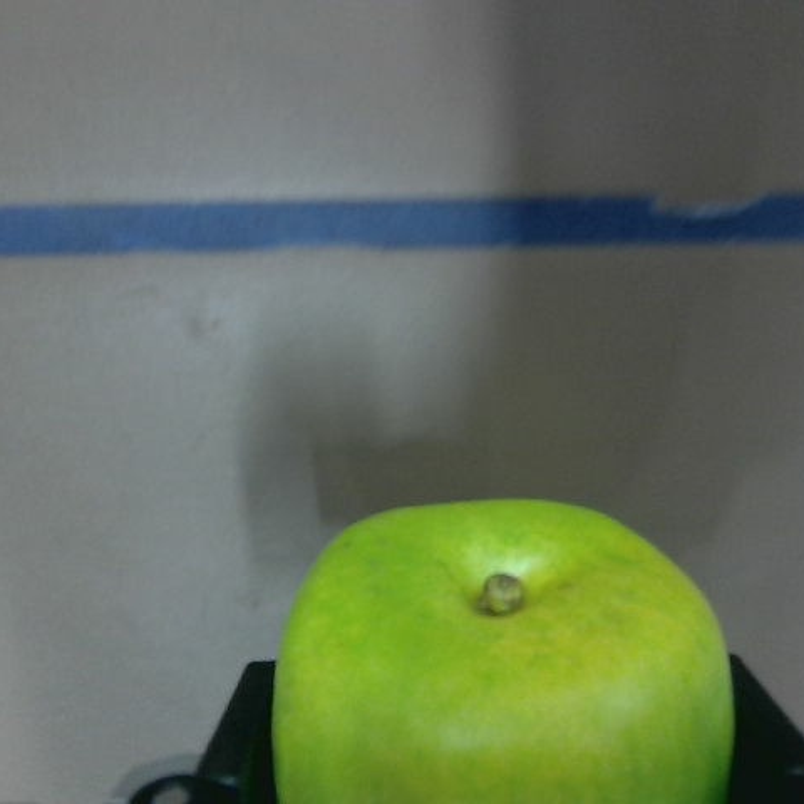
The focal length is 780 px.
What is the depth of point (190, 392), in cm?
16.3
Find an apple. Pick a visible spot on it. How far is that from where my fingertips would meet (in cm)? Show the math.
Where the fingertips would meet: at (488, 683), depth ≈ 16.0 cm
Apple: at (484, 652), depth ≈ 12.6 cm
Forward = object depth − fingertip depth = 12.6 − 16.0 = -3.4 cm
Right of the fingertips ≈ -0.3 cm
Down from the fingertips ≈ -1.7 cm
Distance = √(forward² + right² + down²) = √((-3.4)² + (-0.3)² + (-1.7)²) = 3.8 cm
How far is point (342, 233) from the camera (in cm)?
15.5
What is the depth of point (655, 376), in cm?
16.7
